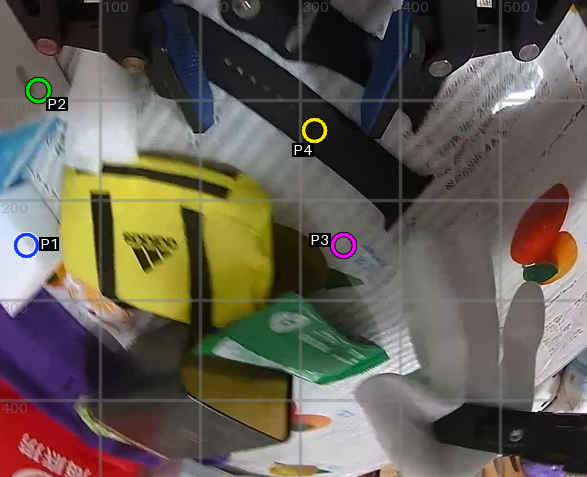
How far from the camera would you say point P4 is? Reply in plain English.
4.7 inches or so.
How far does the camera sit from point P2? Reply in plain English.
I'd say 3.4 inches.
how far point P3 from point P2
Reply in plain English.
6.1 inches or so.
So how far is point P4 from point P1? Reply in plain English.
6.1 inches or so.
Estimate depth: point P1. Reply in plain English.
I'd say 4.7 inches.
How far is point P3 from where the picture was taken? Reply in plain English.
I'd say 5.8 inches.
